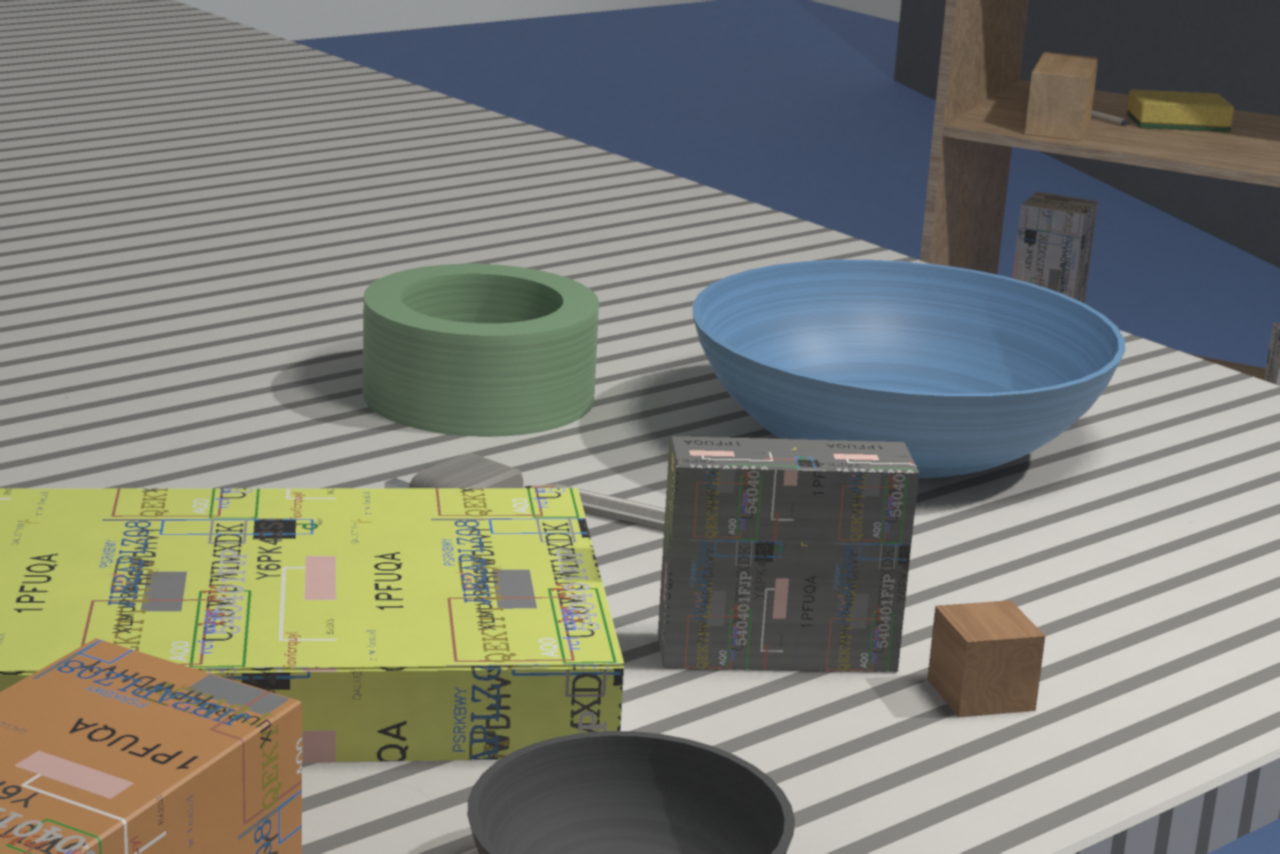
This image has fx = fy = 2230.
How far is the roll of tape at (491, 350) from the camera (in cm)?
101.5
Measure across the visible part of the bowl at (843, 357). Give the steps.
Actual size ≈ 17.3 cm
Edge pixels: (698, 335), (1098, 397)
Apparent size = √((1098 - 698)² + (397 - 335)²) = 405 px
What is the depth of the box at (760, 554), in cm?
78.5
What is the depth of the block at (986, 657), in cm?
80.9
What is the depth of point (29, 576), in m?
0.760
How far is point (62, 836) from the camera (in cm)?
55.4
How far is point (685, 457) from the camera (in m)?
0.773
